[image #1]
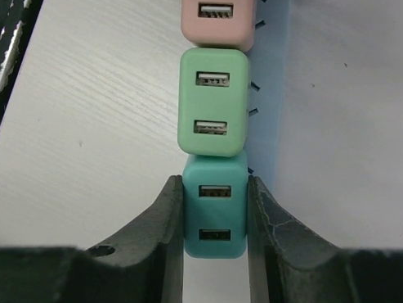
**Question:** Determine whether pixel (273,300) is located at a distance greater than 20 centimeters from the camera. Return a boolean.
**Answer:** false

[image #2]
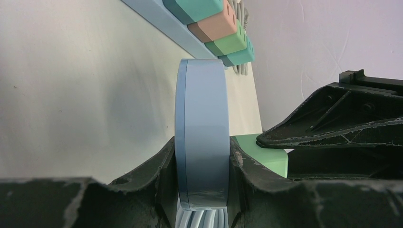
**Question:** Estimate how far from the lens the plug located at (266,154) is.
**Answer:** 15.1 centimeters

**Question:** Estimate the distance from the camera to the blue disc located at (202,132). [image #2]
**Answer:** 10.4 centimeters

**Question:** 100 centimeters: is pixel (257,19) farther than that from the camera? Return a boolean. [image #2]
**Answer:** false

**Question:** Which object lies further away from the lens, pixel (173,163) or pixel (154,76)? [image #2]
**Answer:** pixel (154,76)

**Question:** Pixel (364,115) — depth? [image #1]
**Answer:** 19.2 centimeters

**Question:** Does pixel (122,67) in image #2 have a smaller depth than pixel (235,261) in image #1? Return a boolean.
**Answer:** true

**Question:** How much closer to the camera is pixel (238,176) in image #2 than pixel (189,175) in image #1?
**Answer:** 5.0 centimeters

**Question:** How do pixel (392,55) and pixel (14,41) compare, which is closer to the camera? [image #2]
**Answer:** pixel (14,41)

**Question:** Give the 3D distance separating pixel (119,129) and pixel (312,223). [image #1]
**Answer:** 12.9 centimeters

